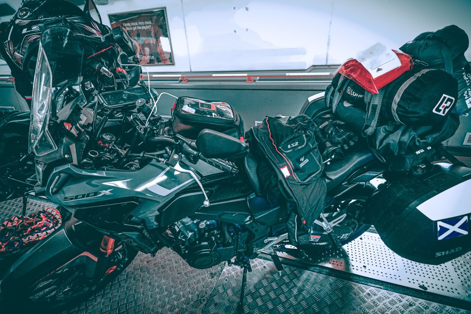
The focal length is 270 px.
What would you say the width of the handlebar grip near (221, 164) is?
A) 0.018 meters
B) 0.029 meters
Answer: B)
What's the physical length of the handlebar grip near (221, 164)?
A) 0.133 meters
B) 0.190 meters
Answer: A)
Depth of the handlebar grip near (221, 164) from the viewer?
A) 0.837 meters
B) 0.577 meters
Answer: A)
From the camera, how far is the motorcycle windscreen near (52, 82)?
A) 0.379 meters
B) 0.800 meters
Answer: B)
